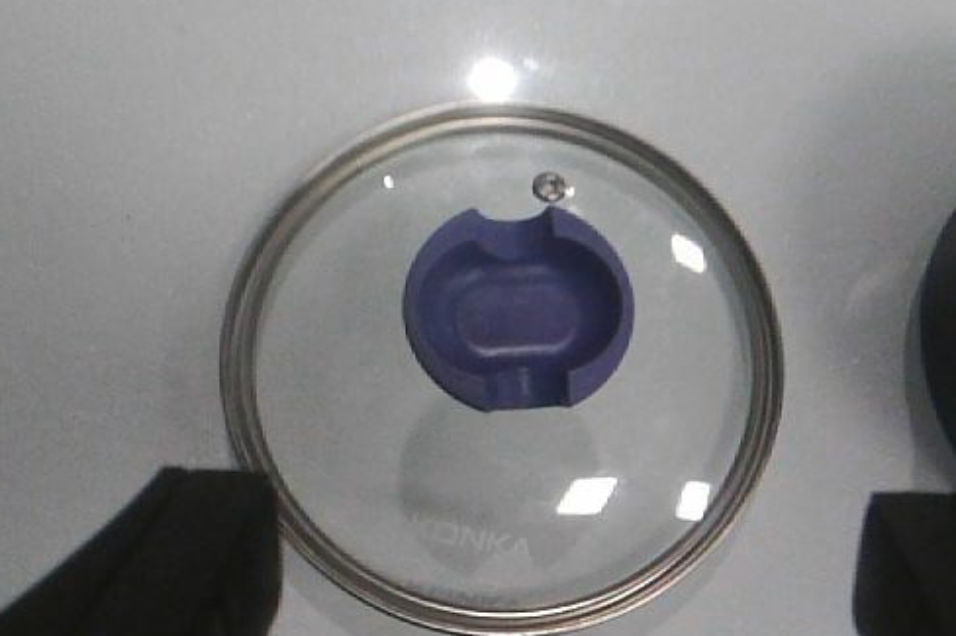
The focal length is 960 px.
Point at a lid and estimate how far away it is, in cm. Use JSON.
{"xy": [500, 361], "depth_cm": 25.4}
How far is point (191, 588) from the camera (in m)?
0.085
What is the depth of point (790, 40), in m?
0.352
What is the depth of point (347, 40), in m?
0.332
